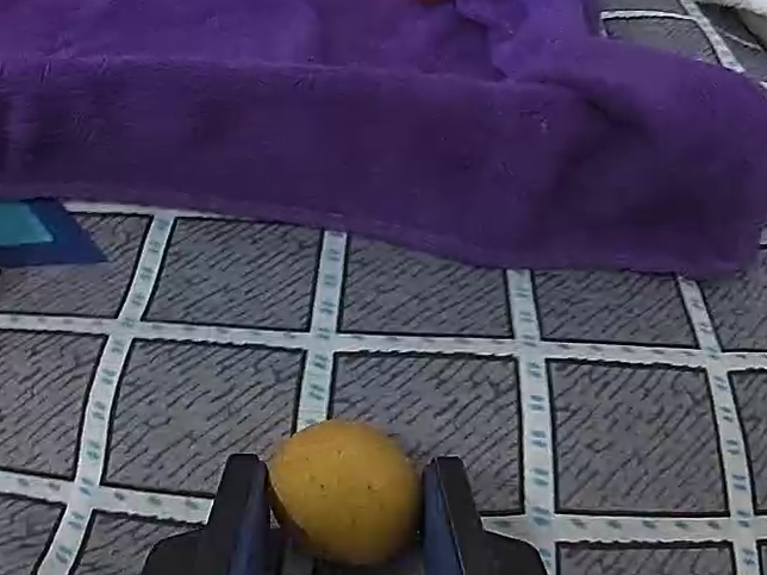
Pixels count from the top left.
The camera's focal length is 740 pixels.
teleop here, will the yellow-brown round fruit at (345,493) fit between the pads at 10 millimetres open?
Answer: no
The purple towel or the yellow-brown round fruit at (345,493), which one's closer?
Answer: the yellow-brown round fruit
